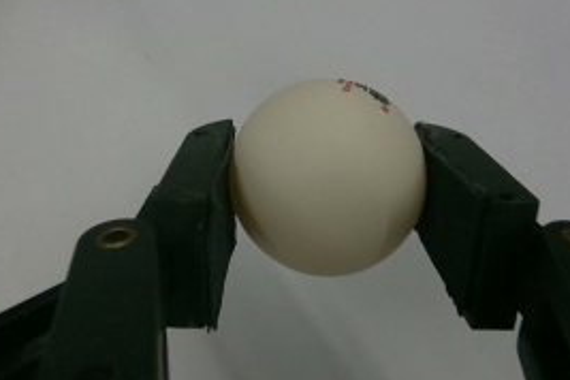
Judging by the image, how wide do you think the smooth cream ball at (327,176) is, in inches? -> 1.4 inches
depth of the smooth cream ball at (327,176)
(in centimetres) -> 7.3 centimetres
